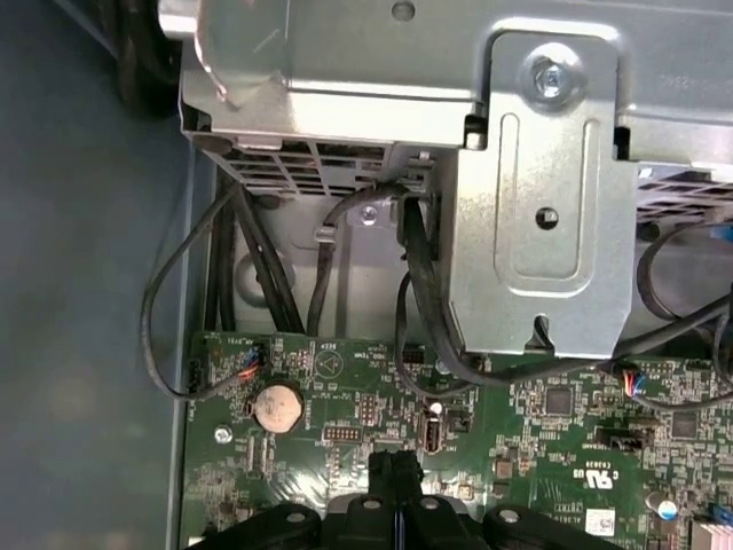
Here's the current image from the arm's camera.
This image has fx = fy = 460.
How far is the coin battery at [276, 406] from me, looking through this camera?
The coin battery at [276, 406] sits about 191 millimetres away.
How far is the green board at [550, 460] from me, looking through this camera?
The green board at [550, 460] sits about 200 millimetres away.
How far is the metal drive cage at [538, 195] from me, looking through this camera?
The metal drive cage at [538, 195] sits about 118 millimetres away.
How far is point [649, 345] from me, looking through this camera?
Point [649, 345] sits about 187 millimetres away.
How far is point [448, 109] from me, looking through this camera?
Point [448, 109] sits about 119 millimetres away.
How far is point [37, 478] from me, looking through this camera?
Point [37, 478] sits about 106 millimetres away.
